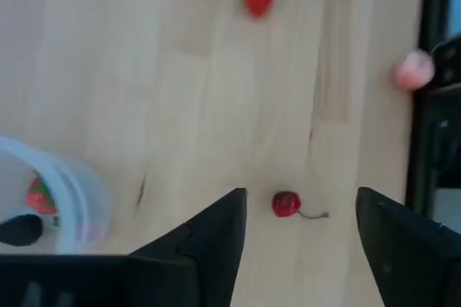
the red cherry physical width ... 2.4 cm
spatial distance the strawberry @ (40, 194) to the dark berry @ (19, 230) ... 3.7 cm
